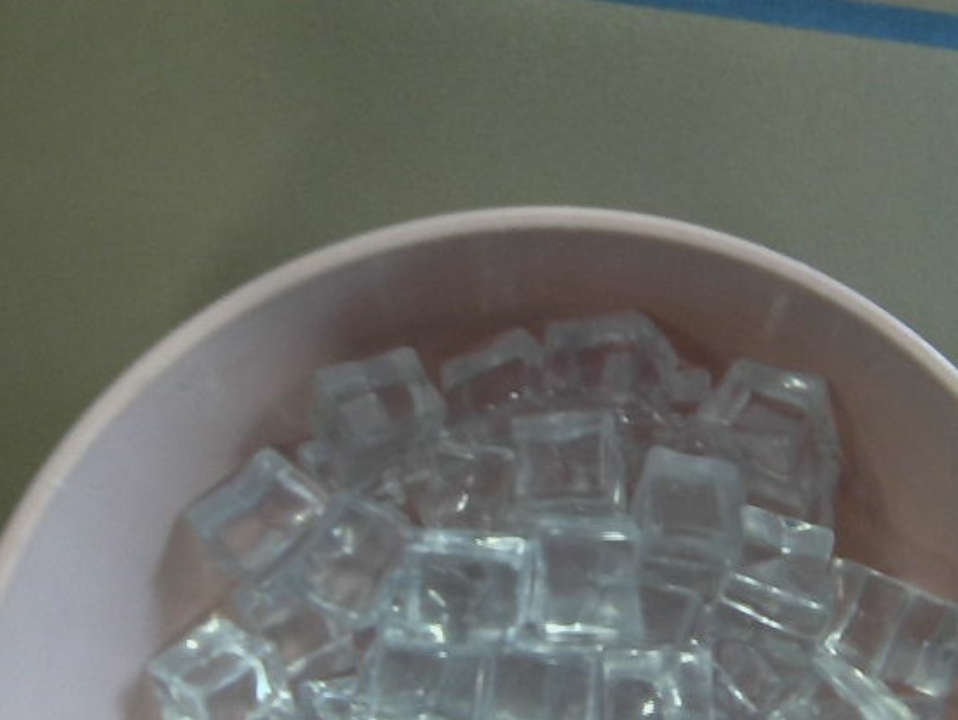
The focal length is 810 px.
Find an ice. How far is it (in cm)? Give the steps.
Pixel: (249, 522)
Edge pixels: (209, 556), (302, 472)
Apparent size = sqrt((302 - 209)**2 + (556 - 472)**2) = 125 px
Real size ~ 2.7 cm
Depth = focal length * real size / apparent size = 810 * 2.7 / 125 = 17.5 cm
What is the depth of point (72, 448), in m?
0.127
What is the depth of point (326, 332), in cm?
15.6
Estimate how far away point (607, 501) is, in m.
0.176
